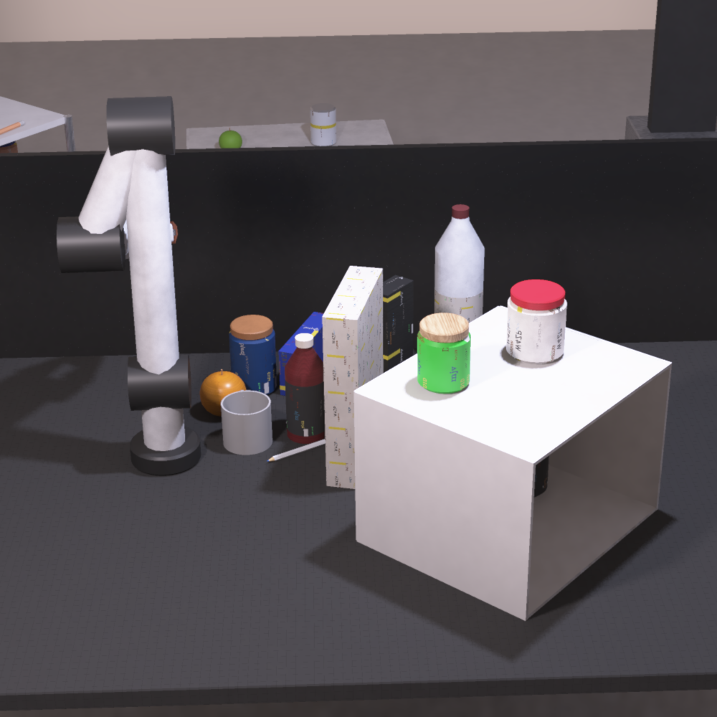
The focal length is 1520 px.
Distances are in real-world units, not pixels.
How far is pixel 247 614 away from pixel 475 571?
33.0 cm

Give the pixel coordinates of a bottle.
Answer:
(305, 393)

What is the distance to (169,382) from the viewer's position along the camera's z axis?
243.1cm

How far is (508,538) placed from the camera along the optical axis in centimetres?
210.4

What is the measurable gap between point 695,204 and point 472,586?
1.248m

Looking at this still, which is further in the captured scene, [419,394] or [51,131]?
[51,131]

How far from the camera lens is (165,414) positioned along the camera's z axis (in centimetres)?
246.5

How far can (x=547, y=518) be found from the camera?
2361mm

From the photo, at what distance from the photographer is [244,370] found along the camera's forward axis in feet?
8.824

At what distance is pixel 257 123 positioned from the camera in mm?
5907

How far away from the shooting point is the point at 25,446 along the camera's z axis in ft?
8.469

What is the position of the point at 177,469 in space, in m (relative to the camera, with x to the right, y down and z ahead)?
(-0.297, 0.183, 2.490)

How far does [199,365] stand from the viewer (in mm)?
2834

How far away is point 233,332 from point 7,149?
1014 mm

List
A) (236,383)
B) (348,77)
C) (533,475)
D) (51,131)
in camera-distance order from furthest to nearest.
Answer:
(348,77)
(51,131)
(236,383)
(533,475)

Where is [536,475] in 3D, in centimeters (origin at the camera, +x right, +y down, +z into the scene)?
(28.0, 18.3, 238.7)

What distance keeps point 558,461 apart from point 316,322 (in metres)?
0.557

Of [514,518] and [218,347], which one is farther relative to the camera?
[218,347]
